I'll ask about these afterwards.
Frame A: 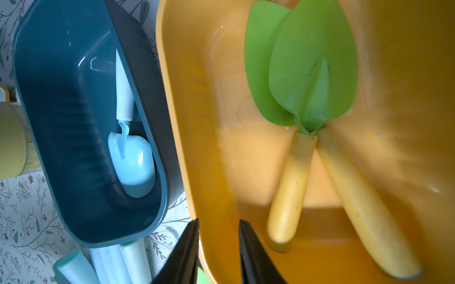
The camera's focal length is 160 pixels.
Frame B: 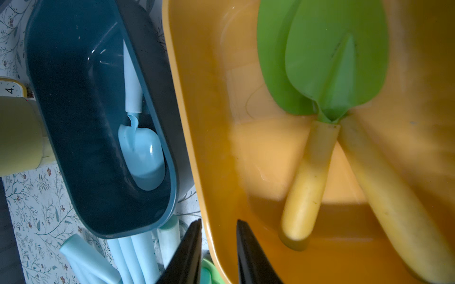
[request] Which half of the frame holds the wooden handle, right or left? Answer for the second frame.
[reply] right
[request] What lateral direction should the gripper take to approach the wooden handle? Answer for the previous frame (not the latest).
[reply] right
